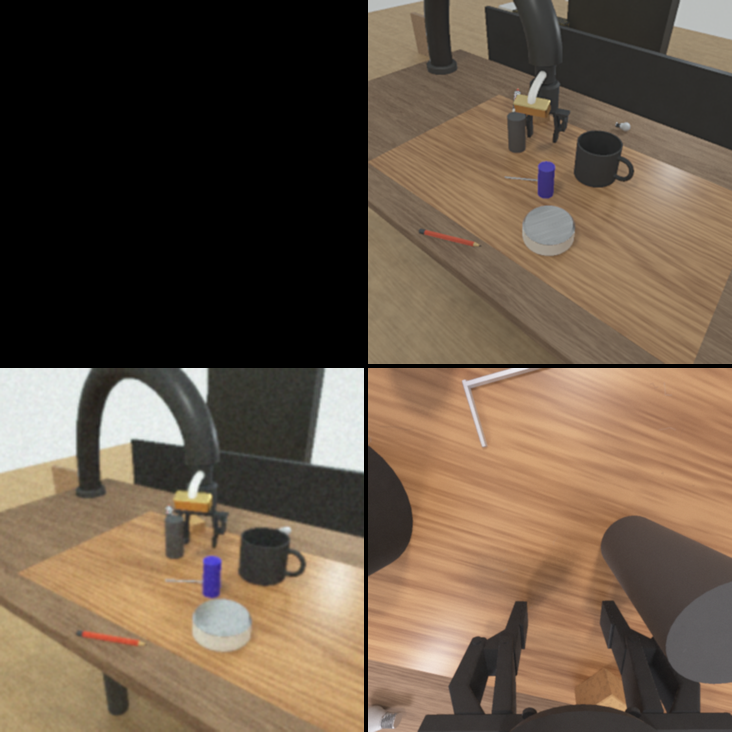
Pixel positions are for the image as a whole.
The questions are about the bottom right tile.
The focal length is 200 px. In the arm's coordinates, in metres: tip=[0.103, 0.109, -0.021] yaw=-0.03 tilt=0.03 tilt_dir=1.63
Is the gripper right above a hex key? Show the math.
Hex key: pixel (486, 381)
Where the gripper would land: (563, 606)
Offset right in the image ≈ -0.041 m
Offset up in the image ≈ 0.136 m
Image right, in the arm's axes = (cos(yaw), sin(yaw)) = (cos(-0.03), sin(-0.03)) = (1.000, -0.030)
Image up, in the arm's axes = (-sin(yaw), cos(yaw)) = (0.030, 1.000)
Move = offset right * image right + offset up * image up = -0.041 * (1.000, -0.030) + 0.136 * (0.030, 1.000) = (-0.037, 0.137) m
Target = tip + move = (0.103, 0.109) + (-0.037, 0.137) = (0.066, 0.246) m
Length of the move = sqrt((-0.037)^2 + 0.137^2) = 0.142 m
Lined up (within 0.02 m)? 0.142 >= 0.02, so no
